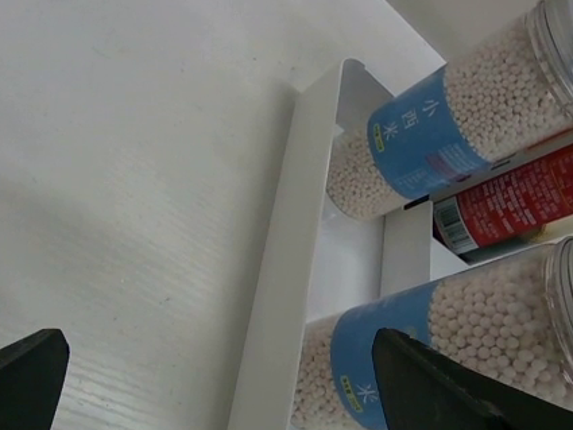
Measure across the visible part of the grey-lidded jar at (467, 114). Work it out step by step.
Actual span ~ 5.6 cm
Edge pixels: (442, 67), (492, 162)
Span in the image = sqrt((492 - 442)**2 + (162 - 67)**2) = 107 px
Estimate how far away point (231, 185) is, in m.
0.29
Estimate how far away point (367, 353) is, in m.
0.21
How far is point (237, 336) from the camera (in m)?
0.26
